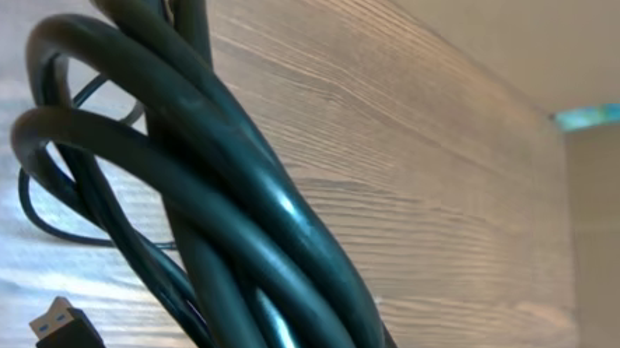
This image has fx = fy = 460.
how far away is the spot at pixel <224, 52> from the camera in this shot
42.0 centimeters from the camera.
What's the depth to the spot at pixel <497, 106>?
It's roughly 74.2 centimeters from the lens.
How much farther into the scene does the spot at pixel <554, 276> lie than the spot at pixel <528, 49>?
Approximately 12.3 centimeters.
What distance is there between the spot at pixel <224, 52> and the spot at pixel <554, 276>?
They're about 70.7 centimeters apart.
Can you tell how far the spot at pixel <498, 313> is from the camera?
64.9 centimeters from the camera.
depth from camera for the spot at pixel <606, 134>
Close to 85.5 centimeters.
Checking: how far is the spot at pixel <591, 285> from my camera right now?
Somewhere near 81.7 centimeters.
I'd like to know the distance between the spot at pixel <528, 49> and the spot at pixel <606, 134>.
The distance is about 33.9 centimeters.
